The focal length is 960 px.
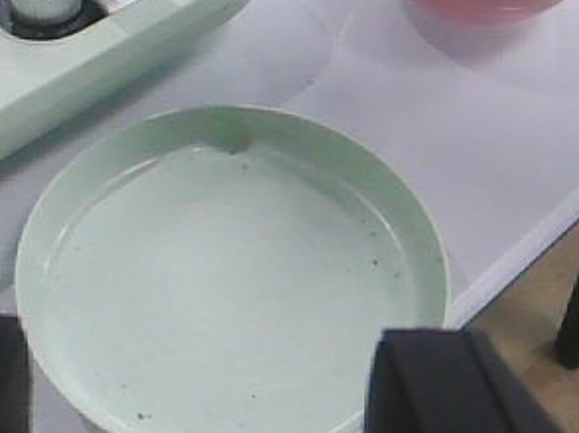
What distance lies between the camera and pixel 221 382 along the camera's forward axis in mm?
400

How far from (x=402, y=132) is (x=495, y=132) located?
0.155 feet

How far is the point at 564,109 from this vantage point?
1.704ft

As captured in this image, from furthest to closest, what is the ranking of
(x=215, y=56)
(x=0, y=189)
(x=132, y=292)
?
(x=215, y=56)
(x=0, y=189)
(x=132, y=292)

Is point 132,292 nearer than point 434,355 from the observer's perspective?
No

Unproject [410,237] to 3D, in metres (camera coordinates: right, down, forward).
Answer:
(0.054, 0.009, 0.444)

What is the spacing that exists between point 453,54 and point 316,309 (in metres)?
0.19

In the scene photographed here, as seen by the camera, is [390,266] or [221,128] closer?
[390,266]

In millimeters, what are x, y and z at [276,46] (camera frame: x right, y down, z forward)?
(-7, -95, 535)

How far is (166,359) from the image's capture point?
0.41 meters

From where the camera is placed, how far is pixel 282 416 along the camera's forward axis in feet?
1.29

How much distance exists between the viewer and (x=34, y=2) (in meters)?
0.43

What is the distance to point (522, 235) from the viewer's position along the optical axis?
467mm

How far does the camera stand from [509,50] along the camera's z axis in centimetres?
54.6

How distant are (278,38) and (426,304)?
19.1cm

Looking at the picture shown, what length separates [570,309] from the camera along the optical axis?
125.4 cm

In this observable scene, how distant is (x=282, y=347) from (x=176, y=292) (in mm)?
53

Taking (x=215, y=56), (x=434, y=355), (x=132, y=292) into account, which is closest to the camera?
(x=434, y=355)

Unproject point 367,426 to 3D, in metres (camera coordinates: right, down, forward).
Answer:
(0.009, 0.025, 0.118)

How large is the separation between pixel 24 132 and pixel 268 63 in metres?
0.15

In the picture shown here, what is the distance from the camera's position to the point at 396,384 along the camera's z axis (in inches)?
4.16

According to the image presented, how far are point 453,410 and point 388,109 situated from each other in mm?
422

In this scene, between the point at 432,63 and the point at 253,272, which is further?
the point at 432,63
